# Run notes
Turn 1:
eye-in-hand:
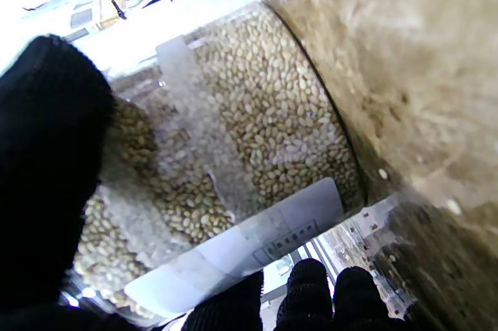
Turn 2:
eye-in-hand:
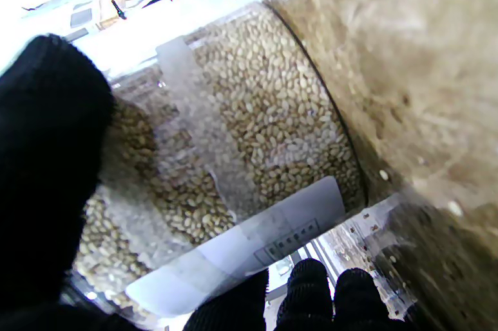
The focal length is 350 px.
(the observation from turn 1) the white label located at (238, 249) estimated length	5.8 cm
